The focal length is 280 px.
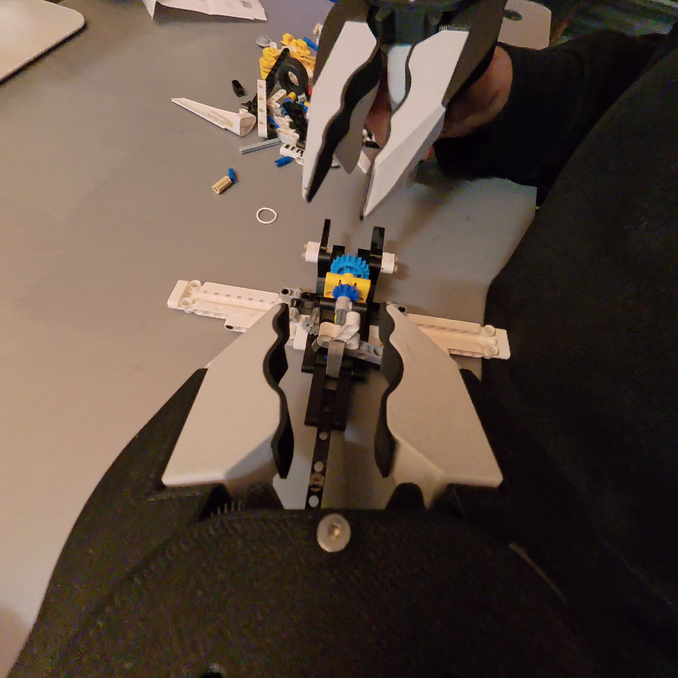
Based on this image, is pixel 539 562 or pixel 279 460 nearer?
pixel 539 562

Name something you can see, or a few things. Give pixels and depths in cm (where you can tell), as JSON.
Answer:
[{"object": "tan-and-blue connector", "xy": [224, 181], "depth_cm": 24.2}, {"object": "brick model", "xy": [343, 304], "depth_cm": 14.4}, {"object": "white ring", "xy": [266, 215]}]

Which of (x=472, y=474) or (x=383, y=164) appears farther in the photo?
(x=383, y=164)

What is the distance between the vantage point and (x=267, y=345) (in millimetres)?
105

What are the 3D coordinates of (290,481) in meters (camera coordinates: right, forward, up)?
(-0.028, 0.165, -0.082)

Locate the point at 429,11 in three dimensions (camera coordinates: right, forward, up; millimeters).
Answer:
(48, 151, 173)

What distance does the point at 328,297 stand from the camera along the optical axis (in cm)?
15.8

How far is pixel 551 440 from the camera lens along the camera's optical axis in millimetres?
146

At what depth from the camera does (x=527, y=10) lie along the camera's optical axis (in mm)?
461

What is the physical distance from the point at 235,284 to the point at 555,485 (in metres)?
0.209

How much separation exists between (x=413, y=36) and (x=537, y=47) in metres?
0.432

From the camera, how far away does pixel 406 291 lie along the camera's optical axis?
226 mm

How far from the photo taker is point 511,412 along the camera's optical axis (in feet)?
0.568

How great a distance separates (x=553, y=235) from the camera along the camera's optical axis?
18.3cm

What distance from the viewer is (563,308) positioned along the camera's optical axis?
0.160 m

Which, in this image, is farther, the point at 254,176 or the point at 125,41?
the point at 125,41

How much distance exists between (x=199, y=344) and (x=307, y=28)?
17.52 inches

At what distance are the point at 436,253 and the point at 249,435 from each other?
22.5 centimetres
